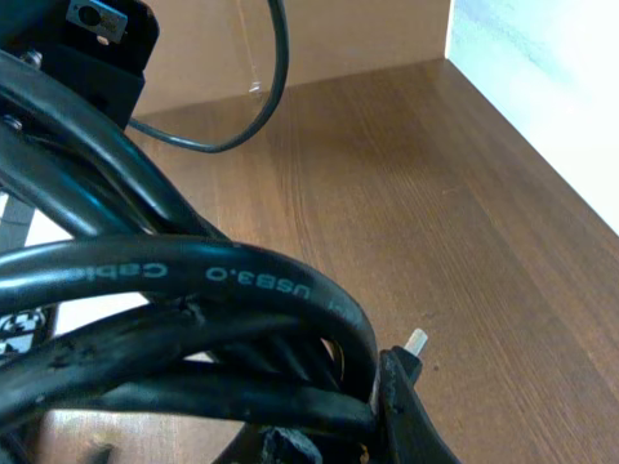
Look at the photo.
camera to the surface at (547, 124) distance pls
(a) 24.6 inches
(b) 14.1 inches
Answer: (a)
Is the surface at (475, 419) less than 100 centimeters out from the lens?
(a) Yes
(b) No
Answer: (a)
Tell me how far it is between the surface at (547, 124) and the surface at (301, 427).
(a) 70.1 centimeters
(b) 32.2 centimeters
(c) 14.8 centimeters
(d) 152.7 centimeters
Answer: (a)
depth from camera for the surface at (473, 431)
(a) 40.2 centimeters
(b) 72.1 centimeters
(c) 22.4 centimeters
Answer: (a)
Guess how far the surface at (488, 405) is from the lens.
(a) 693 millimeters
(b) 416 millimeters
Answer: (b)
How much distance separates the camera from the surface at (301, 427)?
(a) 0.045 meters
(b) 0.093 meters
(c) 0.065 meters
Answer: (c)
